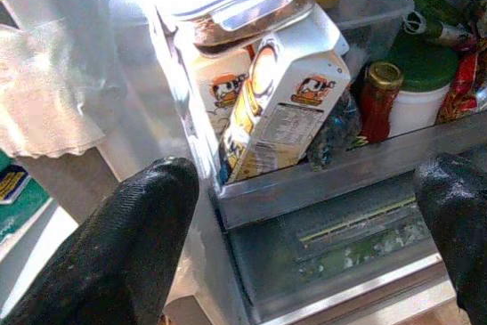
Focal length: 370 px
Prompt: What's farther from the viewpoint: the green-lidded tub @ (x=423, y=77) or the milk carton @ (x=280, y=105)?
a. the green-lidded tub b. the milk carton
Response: a

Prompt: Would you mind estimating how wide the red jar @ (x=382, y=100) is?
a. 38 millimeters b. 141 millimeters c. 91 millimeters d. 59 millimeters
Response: a

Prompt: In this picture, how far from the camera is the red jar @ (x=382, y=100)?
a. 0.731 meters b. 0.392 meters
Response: b

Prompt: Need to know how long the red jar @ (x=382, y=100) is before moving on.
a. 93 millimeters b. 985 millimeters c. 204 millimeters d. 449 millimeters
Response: a

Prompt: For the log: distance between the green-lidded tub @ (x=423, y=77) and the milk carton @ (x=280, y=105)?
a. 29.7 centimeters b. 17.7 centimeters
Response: b

